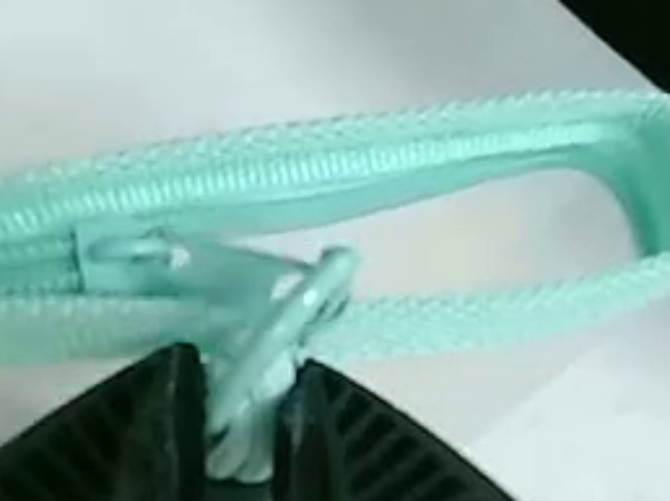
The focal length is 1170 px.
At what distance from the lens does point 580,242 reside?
1.471 feet

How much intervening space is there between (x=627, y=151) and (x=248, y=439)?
0.269 feet

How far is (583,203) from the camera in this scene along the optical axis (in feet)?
1.51

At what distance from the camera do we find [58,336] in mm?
138

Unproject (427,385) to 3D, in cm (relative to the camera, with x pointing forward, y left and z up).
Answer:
(39.1, -3.0, -4.5)

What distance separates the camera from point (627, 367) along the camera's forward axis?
16.65 inches

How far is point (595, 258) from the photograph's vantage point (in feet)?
1.46

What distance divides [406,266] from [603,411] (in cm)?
8.4

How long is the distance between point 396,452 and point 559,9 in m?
0.43

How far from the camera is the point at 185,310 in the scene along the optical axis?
13.7 cm

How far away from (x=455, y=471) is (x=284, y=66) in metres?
0.35

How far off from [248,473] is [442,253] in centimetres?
28.9

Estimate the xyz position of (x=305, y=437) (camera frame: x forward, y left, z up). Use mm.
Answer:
(125, 3, -20)

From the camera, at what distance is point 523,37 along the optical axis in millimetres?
503

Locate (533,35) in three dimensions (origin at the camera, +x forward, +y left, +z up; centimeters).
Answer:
(50.6, -8.6, 9.3)

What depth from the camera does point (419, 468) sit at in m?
0.11

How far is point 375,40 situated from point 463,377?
0.15m

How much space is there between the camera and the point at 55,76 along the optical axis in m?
0.41
